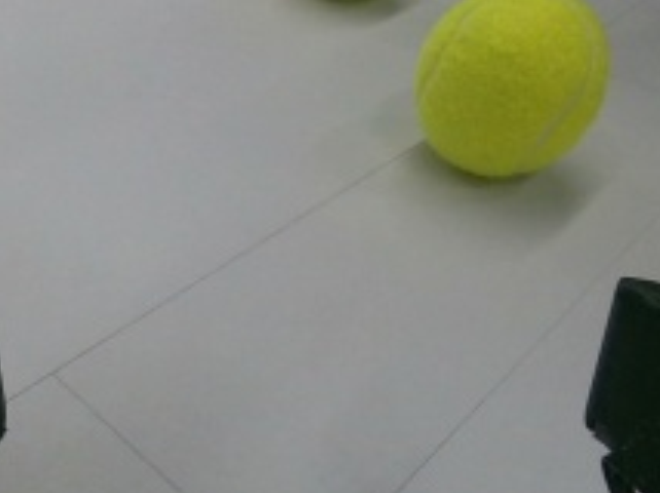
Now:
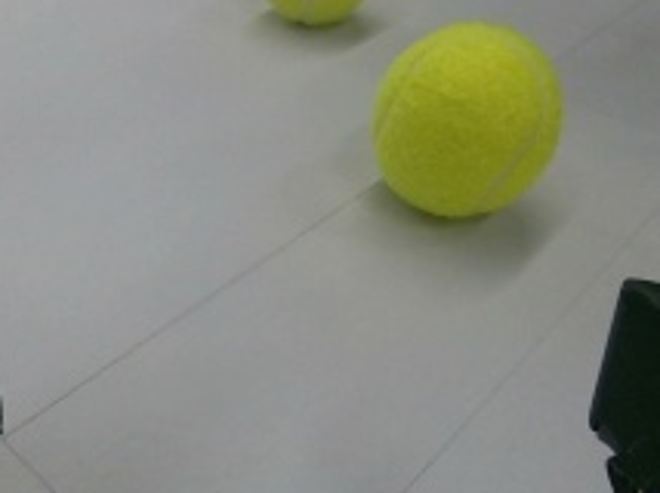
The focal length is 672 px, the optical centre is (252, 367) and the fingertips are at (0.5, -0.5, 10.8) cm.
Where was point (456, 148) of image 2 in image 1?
[503, 101]
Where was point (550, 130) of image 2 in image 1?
[597, 87]
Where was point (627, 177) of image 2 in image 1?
out of view
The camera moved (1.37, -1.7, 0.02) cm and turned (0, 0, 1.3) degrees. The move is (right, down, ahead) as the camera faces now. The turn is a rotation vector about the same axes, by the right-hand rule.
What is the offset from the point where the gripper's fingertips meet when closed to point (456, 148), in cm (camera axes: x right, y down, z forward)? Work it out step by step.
Match in image 1: (503, 101)
Lens distortion: small
With the camera's turn undone = (503, 101) rotated by (0, 0, -1.3) degrees = (497, 95)
Disparity in y = 95 - 148 = -53 px
Pixels from centre = 95 - 367 = -272 px
Depth = (focal length × move down - pixels from centre × move ahead) / disparity = (672 × (-1.7) - (-272) × 0.02) / (-53) = (-1142.4 - (-5.44)) / (-53) = -1136.96 / (-53) = 21.5 cm
Right of the camera = (x - centre x) × depth / focal length = (456 - 252) × 21.5 / 672 = 6.5 cm
Down from the camera = (y - centre y) × depth / focal length = (148 - 367) × 21.5 / 672 = -7.0 cm
Offset = (right, down, depth) - fingertips = (6.5, -7.0, 21.5) - (0.5, -0.5, 10.8) = (6.0, -6.5, 10.7) cm
Between the fingers? no
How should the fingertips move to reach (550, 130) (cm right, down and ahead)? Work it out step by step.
Match in image 1: (597, 87)
Lens distortion: small
With the camera's turn undone = (597, 87) rotated by (0, 0, -1.3) degrees = (591, 79)
Disparity in y = 79 - 130 = -51 px
Pixels from centre = 79 - 367 = -288 px
Depth = (focal length × move down - pixels from centre × move ahead) / disparity = (672 × (-1.7) - (-288) × 0.02) / (-51) = (-1142.4 - (-5.76)) / (-51) = -1136.64 / (-51) = 22.3 cm
Right of the camera ≈ 10.0 cm
Down from the camera ≈ -7.9 cm
Offset = (right, down, depth) - fingertips = (10.0, -7.9, 22.3) - (0.5, -0.5, 10.8) = (9.5, -7.4, 11.5) cm
Between the fingers? no
